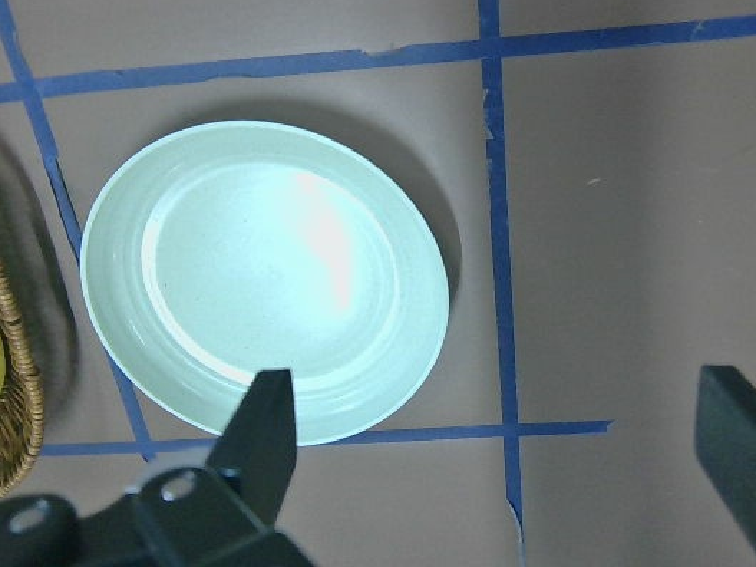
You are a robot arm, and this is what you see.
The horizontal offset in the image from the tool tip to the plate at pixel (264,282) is 4.6 inches to the left.
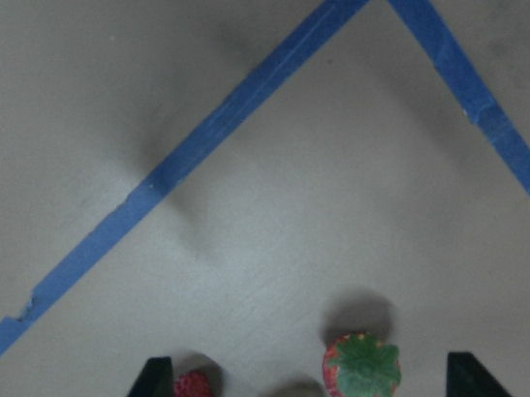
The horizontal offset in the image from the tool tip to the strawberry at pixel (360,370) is 0.8 inches to the right.
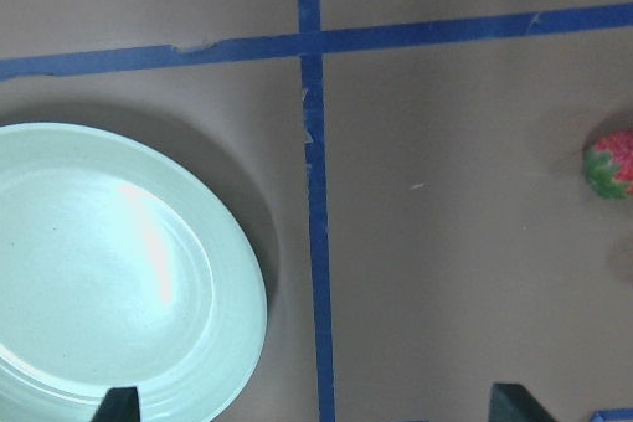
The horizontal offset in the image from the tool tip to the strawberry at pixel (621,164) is 5.6 inches to the right.
